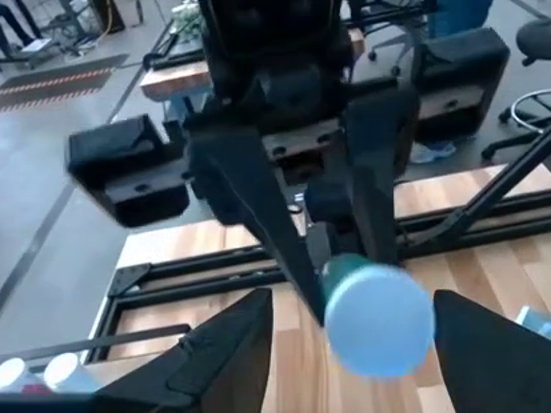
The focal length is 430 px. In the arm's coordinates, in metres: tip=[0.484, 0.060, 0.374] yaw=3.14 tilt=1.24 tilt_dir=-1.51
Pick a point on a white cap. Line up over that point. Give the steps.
White cap: pixel (379, 311)
Where the gripper would land: below the image
Error right in the image ≈ 0.005 m
Error up in the image ≈ -0.009 m, ignoring height (the point only appears above the landing spot because of the viewpoint)
Image right, in the arm's axes = (cos(yaw), sin(yaw)) = (cos(3.14), sin(3.14)) = (-1.000, 0.002)
Image up, in the arm's axes = (-sin(yaw), cos(yaw)) = (-0.002, -1.000)
Move = error right × image right + error up × image up = 0.005 × (-1.000, 0.002) + (-0.009) × (-0.002, -1.000) = (-0.005, 0.009) m
Target = tip + move = (0.484, 0.060) + (-0.005, 0.009) = (0.479, 0.069) m
Distance to move = √((-0.005)² + 0.009²) = 0.010 m
Lined up already (within 0.02 m)? 0.010 < 0.02, so yes
